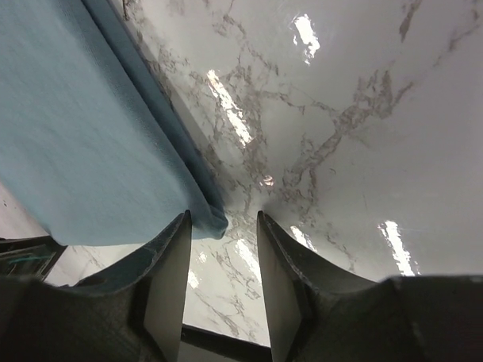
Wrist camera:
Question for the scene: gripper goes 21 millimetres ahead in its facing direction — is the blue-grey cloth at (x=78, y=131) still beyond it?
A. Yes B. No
A. Yes
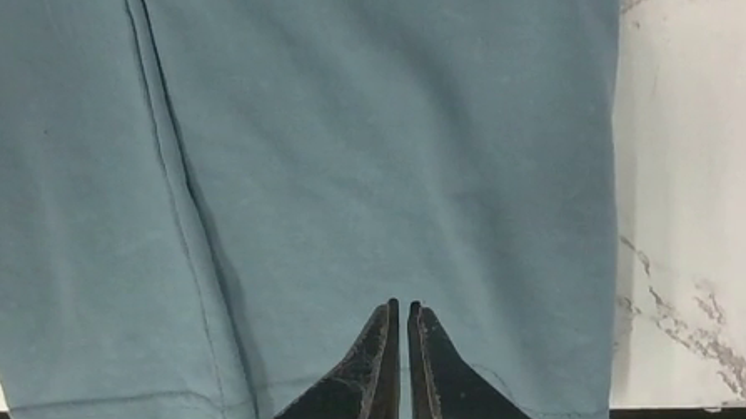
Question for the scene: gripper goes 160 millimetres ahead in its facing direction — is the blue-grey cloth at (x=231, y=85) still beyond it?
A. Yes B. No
B. No
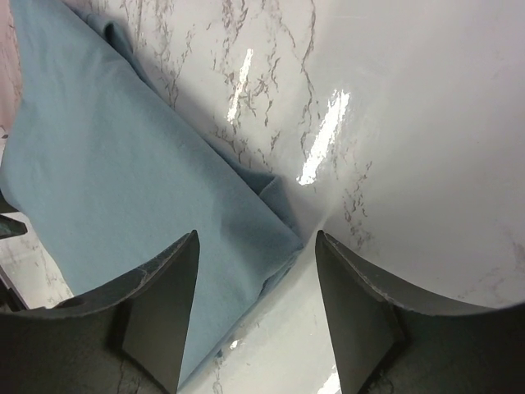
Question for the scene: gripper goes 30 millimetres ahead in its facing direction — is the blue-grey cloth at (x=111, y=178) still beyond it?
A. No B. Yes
B. Yes
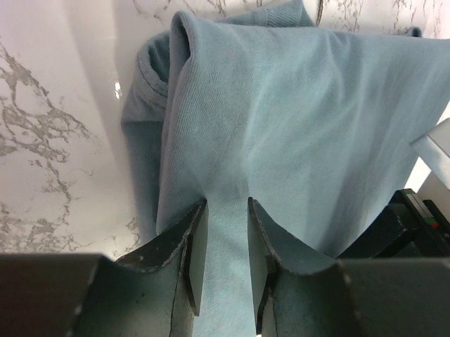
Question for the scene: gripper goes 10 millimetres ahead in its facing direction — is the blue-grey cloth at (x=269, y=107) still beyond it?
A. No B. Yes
B. Yes
